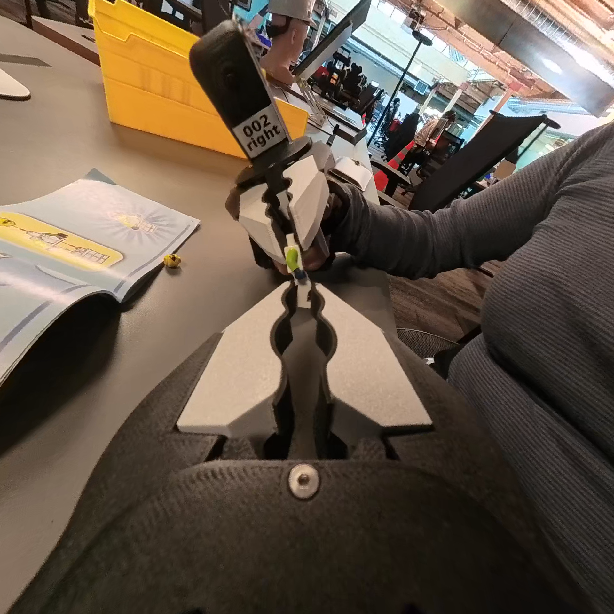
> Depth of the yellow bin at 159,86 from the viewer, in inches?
13.0 in
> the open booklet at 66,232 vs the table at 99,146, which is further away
the table
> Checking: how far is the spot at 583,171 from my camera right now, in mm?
255 mm
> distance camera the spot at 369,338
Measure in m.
0.092 m
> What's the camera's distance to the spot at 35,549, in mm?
93 mm
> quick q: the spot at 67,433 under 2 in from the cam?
no
